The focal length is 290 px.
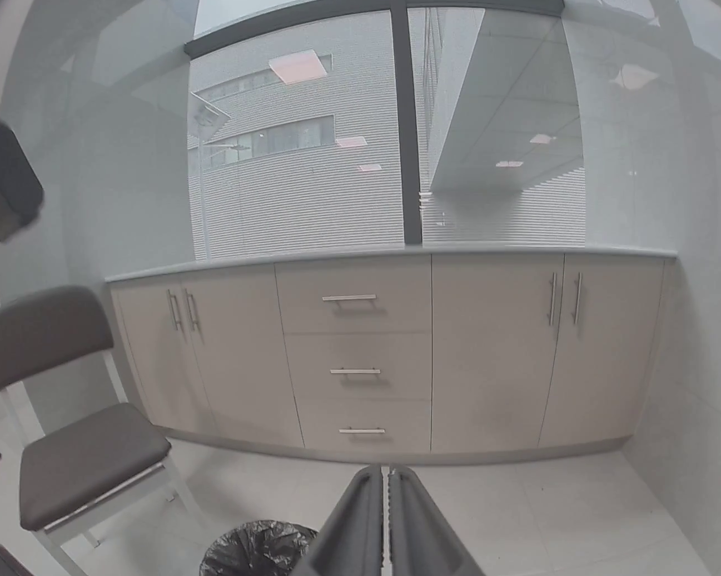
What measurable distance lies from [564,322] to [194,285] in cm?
115.9

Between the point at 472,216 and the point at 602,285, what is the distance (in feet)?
1.975

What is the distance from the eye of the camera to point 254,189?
1374 millimetres

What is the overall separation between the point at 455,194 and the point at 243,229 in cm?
104.3

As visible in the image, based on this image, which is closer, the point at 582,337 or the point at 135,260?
the point at 582,337

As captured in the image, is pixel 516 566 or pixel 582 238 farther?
pixel 582 238

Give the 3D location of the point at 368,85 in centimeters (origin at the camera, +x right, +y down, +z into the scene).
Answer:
(2.5, -87.1, 111.0)

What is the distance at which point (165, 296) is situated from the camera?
930 mm

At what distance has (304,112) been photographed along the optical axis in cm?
118.8

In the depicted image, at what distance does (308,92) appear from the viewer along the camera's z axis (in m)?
1.164

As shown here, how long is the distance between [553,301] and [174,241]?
5.428 ft

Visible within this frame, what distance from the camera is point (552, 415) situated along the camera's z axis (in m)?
0.756

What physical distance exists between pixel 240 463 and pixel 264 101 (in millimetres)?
1590

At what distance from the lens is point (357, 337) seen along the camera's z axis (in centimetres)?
82.5

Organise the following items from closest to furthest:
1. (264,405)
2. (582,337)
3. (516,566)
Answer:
1. (516,566)
2. (582,337)
3. (264,405)

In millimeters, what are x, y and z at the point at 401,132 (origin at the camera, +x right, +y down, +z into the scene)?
(158, -638, 1103)

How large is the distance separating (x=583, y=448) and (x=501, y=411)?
0.458 metres

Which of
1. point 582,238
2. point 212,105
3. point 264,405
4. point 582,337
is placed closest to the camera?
point 582,337

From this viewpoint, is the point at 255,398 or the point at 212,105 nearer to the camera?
the point at 255,398

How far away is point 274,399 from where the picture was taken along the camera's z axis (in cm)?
92.4

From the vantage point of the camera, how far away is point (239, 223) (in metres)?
1.438

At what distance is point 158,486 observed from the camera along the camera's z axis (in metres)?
0.472

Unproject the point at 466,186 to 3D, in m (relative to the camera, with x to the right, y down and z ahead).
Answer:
(0.433, -0.426, 1.120)
